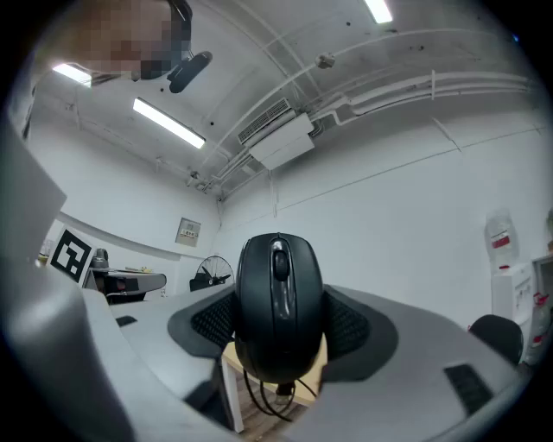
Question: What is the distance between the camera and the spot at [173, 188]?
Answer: 227.3 cm.

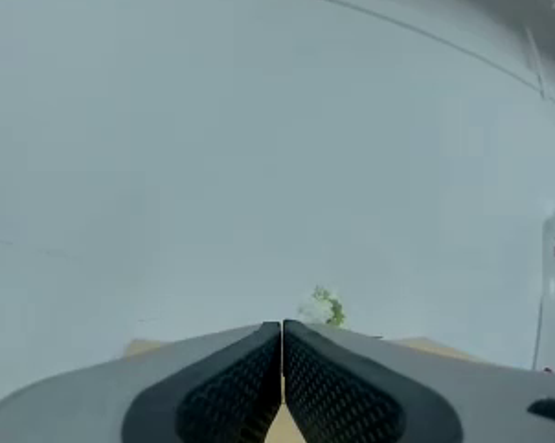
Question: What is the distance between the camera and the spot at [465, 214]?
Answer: 106.3 cm.

